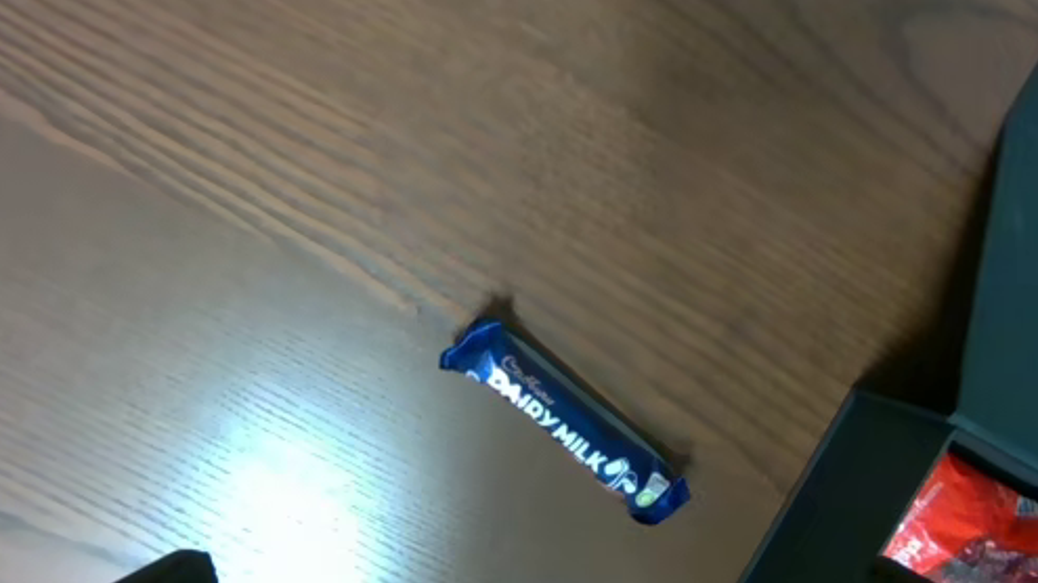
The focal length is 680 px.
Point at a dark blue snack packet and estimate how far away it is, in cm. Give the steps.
Pixel: (491, 355)
Edges: (461, 336), (678, 506)
Apparent span = √((678 - 461)² + (506 - 336)²) = 276 px
Actual span ≈ 14.2 cm
Depth = focal length · actual span / apparent span = 680 · 14.2 / 276 = 35.0 cm
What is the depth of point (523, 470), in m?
0.368
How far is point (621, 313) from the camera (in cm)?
36.0
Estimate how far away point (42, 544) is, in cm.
35.9
